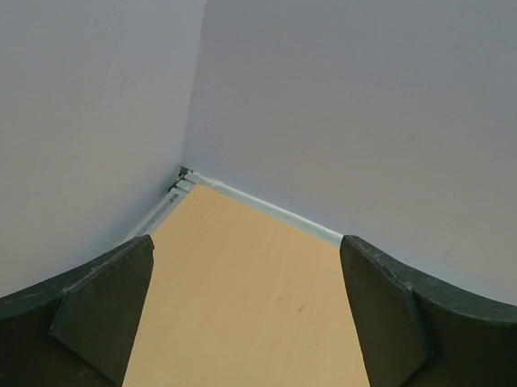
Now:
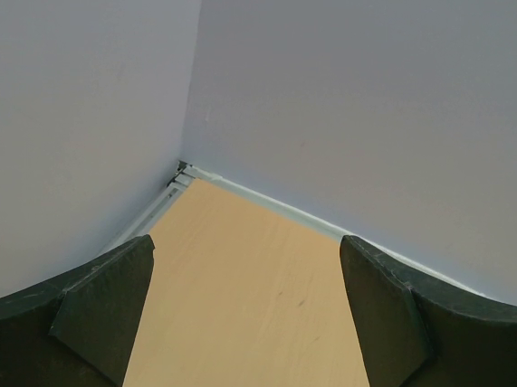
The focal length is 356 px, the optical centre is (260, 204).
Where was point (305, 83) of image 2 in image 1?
[306, 91]
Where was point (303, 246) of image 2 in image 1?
[303, 252]
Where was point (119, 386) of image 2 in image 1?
on the gripper
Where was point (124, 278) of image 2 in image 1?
on the gripper
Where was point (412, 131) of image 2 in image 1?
[411, 139]
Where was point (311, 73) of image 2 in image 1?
[312, 81]
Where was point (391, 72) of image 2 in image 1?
[390, 81]
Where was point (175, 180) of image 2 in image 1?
[176, 185]
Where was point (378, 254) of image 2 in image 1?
on the gripper
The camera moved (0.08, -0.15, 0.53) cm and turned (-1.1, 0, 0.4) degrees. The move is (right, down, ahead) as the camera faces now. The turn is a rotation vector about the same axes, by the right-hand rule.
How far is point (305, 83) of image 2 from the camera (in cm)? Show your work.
Same point in image 1: (306, 91)
Lens distortion: small
Without the rotation = (306, 91) rotated by (1.1, 0, -0.4) degrees = (305, 83)
Disparity in x = 305 − 305 = 0 px, too small to triangulate
Depth ≈ 52.2 cm
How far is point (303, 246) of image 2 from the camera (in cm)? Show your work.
Same point in image 1: (303, 252)
Lens distortion: small
Without the rotation = (303, 252) rotated by (1.1, 0, -0.4) degrees = (303, 245)
Disparity in y = 245 − 246 = -1 px, too small to triangulate
Depth ≈ 59.8 cm
